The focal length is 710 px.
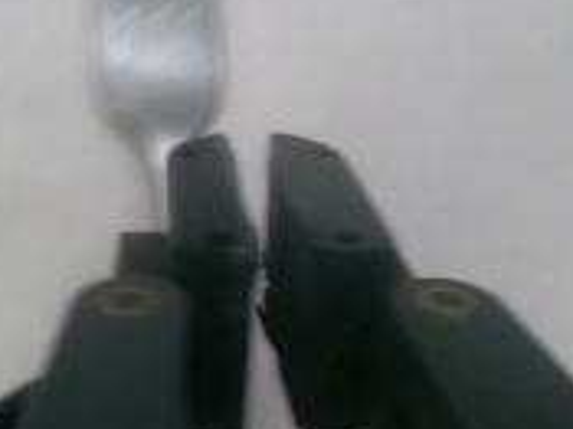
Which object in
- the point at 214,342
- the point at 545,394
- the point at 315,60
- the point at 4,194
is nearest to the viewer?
the point at 545,394

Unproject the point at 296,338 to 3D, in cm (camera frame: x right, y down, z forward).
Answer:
(0.1, 1.6, 9.0)

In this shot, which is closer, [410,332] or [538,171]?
[410,332]

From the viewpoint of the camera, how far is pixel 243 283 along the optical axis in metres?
0.087

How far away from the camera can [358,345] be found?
0.087 metres

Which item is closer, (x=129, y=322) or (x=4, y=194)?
(x=129, y=322)

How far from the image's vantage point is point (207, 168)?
0.102 m

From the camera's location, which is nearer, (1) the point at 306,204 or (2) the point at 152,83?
(1) the point at 306,204

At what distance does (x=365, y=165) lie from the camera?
142 mm

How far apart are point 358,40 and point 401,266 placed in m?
0.071

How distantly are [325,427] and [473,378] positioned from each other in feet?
0.085

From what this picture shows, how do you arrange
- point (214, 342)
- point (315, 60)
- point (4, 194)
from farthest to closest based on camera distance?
point (315, 60) > point (4, 194) > point (214, 342)

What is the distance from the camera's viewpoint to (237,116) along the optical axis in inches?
5.30

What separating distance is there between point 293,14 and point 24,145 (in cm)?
5.7

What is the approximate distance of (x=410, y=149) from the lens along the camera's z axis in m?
0.146

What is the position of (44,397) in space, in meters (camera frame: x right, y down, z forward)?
(-0.022, 0.017, 0.062)

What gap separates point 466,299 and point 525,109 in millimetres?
85

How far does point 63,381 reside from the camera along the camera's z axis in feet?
0.210

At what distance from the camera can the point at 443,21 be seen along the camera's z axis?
6.01 inches

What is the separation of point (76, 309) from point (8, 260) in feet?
0.160

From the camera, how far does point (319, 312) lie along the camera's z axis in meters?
0.085

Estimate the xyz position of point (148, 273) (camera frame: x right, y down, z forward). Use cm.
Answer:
(-1.8, 0.8, 8.9)
